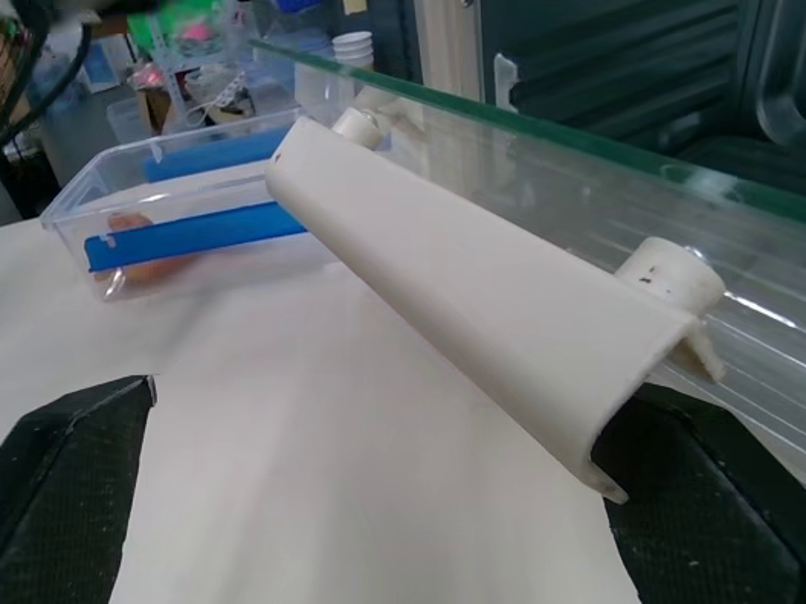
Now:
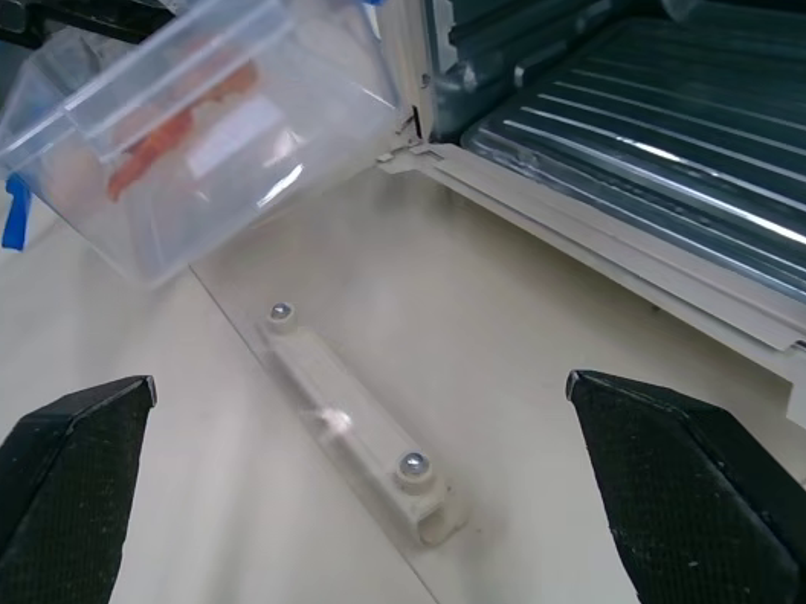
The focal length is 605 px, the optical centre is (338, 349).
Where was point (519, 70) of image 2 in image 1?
[587, 190]
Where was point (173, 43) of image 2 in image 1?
moved
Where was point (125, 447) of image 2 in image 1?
on the gripper
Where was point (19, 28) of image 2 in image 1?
moved
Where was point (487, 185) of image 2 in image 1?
hidden
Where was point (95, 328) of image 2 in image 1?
hidden
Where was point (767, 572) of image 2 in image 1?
on the gripper
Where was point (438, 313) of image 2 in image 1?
[472, 480]
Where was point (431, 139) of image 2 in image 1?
hidden
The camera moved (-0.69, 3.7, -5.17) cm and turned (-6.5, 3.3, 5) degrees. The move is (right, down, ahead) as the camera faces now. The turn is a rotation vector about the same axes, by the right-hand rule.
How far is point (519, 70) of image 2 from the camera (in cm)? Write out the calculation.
Match in image 1: (587, 190)
Lens distortion: small
With the camera's turn undone = (587, 190) rotated by (6.5, -3.3, -5) degrees = (538, 98)
Parallax in y = 98 − 70 = 28 px
Pixels from centre = 98 − 349 = -251 px
Depth = (focal length × move down − pixels from centre × move ahead) ÷ parallax = (605 × 3.7 − (-251) × (-5.17)) ÷ 28 = (2238.5 − 1297.67) ÷ 28 = 940.83 ÷ 28 = 33.6 cm
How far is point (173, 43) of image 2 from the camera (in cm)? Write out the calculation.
Match in image 1: it moved, so can't triangulate
Depth ≈ 20.7 cm
